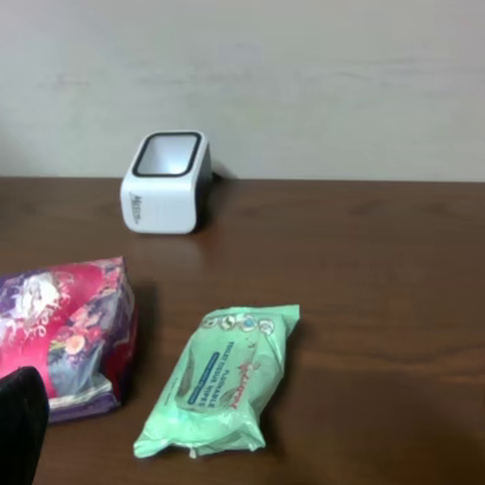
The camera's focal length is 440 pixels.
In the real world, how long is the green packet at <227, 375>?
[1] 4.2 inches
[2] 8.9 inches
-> [1]
